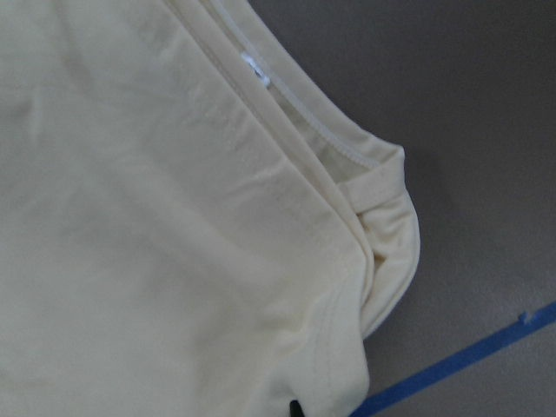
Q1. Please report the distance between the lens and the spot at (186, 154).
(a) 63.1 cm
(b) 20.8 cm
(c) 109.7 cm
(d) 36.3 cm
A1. b

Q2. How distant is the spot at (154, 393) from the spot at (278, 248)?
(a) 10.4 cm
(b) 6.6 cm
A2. a

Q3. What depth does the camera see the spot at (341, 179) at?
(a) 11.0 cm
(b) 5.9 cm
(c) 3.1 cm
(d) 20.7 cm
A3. d

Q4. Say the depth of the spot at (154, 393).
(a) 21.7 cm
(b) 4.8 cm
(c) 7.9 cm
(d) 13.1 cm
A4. a

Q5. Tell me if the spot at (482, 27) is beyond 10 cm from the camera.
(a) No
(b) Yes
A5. b

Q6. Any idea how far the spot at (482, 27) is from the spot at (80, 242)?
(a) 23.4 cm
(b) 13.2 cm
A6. a

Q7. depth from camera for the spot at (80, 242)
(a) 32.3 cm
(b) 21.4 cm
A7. b

